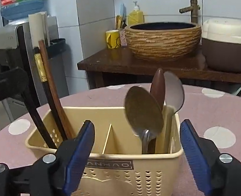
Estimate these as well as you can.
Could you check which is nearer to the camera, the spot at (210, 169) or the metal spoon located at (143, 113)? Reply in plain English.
The spot at (210, 169) is closer to the camera.
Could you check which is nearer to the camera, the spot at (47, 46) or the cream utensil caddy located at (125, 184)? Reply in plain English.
The cream utensil caddy located at (125, 184) is closer to the camera.
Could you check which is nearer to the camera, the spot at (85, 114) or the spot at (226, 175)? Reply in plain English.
The spot at (226, 175) is closer to the camera.
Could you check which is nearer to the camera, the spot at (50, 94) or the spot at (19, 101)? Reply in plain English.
The spot at (50, 94) is closer to the camera.
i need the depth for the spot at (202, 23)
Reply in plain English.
Looks like 37.1in.
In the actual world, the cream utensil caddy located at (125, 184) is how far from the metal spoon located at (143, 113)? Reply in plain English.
roughly 2.7in
